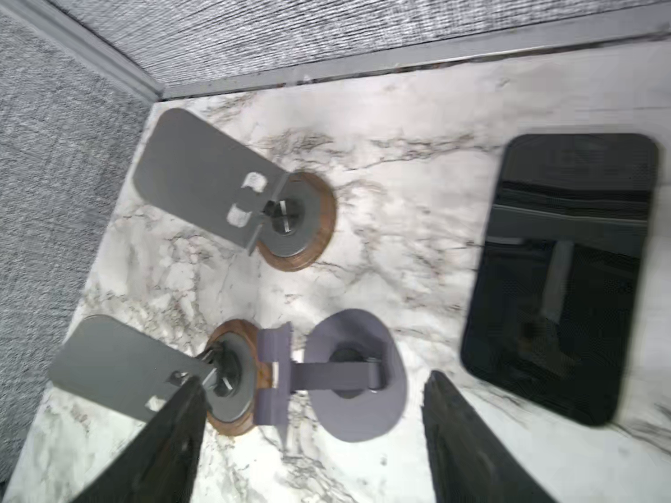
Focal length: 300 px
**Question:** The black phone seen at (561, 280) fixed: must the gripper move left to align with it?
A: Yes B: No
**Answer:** B

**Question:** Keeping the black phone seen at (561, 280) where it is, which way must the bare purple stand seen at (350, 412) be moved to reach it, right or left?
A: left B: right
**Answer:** B

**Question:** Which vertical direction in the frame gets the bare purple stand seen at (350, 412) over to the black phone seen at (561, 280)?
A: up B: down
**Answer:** A

